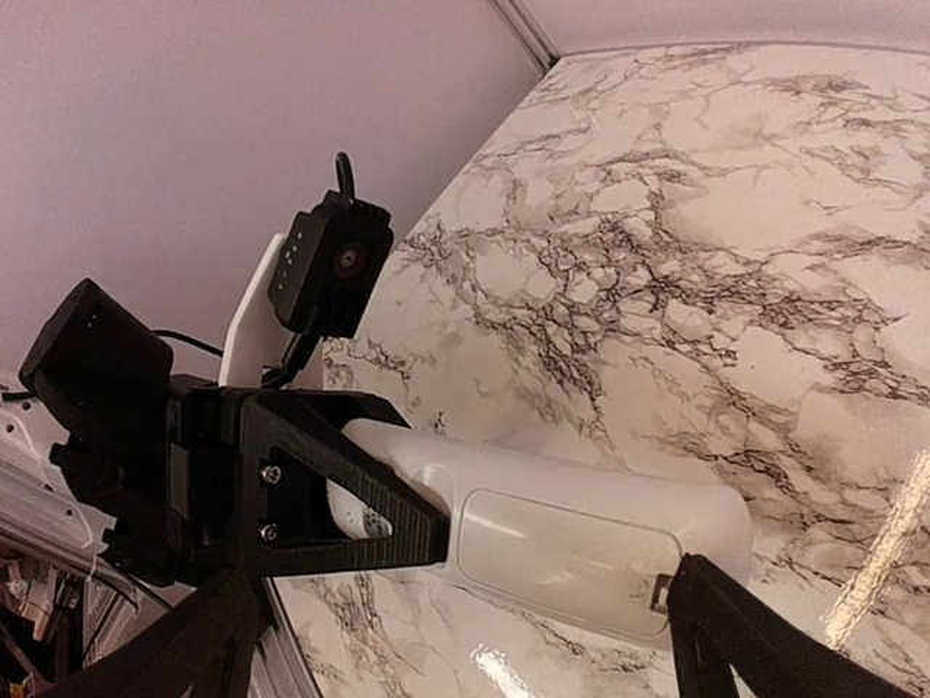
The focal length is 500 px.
Which way is the battery cover at column 558, row 543 from the fingertips, left or right, and how far? Use a full sentence.
The left/right gap between the gripper fingers and the battery cover at column 558, row 543 measures 0.9 in to the right.

Quick check: fingertips to the battery cover at column 558, row 543, along the approach axis, how far? Use a full sentence.
The forward distance from the fingertips along the tool axis to the battery cover at column 558, row 543 is 0.8 in.

